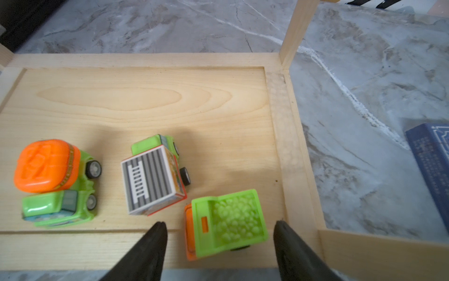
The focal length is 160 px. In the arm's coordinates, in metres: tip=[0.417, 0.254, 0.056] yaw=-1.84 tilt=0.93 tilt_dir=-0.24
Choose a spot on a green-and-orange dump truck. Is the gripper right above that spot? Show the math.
Green-and-orange dump truck: at (225, 224)
Going straight down, the gripper lands at: (222, 229)
Error right in the image ≈ 0.002 m
Error up in the image ≈ 0.003 m
Image right, in the arm's axes = (cos(yaw), sin(yaw)) = (cos(-1.84), sin(-1.84)) = (-0.266, -0.964)
Image up, in the arm's axes = (-sin(yaw), cos(yaw)) = (0.964, -0.266)
Move = error right × image right + error up × image up = 0.002 × (-0.266, -0.964) + 0.003 × (0.964, -0.266) = (0.002, -0.003) m
Target = tip + move = (0.417, 0.254) + (0.002, -0.003) = (0.419, 0.251) m
Distance to move = √(0.002² + (-0.003)²) = 0.004 m
Lined up (within 0.02 m)? 0.004 < 0.02, so yes
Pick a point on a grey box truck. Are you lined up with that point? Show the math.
Grey box truck: at (153, 177)
Going straight down, the gripper lands at: (222, 229)
Error right in the image ≈ -0.040 m
Error up in the image ≈ 0.024 m
Image right, in the arm's axes = (cos(yaw), sin(yaw)) = (cos(-1.84), sin(-1.84)) = (-0.266, -0.964)
Image up, in the arm's axes = (-sin(yaw), cos(yaw)) = (0.964, -0.266)
Move = error right × image right + error up × image up = -0.040 × (-0.266, -0.964) + 0.024 × (0.964, -0.266) = (0.034, 0.032) m
Target = tip + move = (0.417, 0.254) + (0.034, 0.032) = (0.451, 0.286) m
Distance to move = √(0.034² + 0.032²) = 0.047 m
Lined up (within 0.02 m)? 0.047 ≥ 0.02, so no
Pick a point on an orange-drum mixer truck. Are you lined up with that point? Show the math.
Orange-drum mixer truck: at (53, 180)
Going straight down, the gripper lands at: (222, 229)
Error right in the image ≈ -0.096 m
Error up in the image ≈ 0.022 m
Image right, in the arm's axes = (cos(yaw), sin(yaw)) = (cos(-1.84), sin(-1.84)) = (-0.266, -0.964)
Image up, in the arm's axes = (-sin(yaw), cos(yaw)) = (0.964, -0.266)
Move = error right × image right + error up × image up = -0.096 × (-0.266, -0.964) + 0.022 × (0.964, -0.266) = (0.047, 0.087) m
Target = tip + move = (0.417, 0.254) + (0.047, 0.087) = (0.464, 0.341) m
Distance to move = √(0.047² + 0.087²) = 0.099 m
Lined up (within 0.02 m)? 0.099 ≥ 0.02, so no
